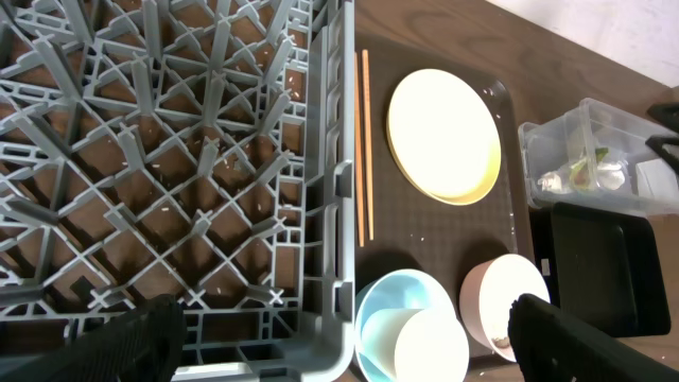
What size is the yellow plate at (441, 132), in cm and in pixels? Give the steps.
Physical span ≈ 18.0 cm
Opposite edges: (444, 71), (444, 202)
Apparent span = 202 − 71 = 131 px
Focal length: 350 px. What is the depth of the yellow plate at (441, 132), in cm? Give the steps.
Distance from the camera = focal length × physical span / apparent span = 350 × 18.0 / 131 = 48.1 cm
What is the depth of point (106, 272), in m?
0.271
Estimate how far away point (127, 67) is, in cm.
30.1
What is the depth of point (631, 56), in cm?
72.7
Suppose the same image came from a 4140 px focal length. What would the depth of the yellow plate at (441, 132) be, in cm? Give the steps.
Distance from the camera = focal length × physical span / apparent span = 4140 × 18.0 / 131 = 568.9 cm
